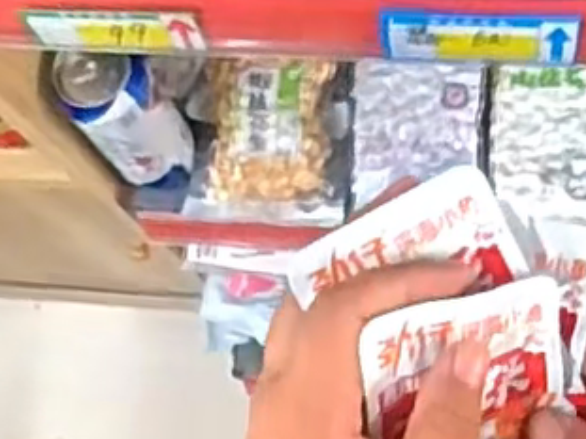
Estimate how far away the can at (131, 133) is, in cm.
84.0
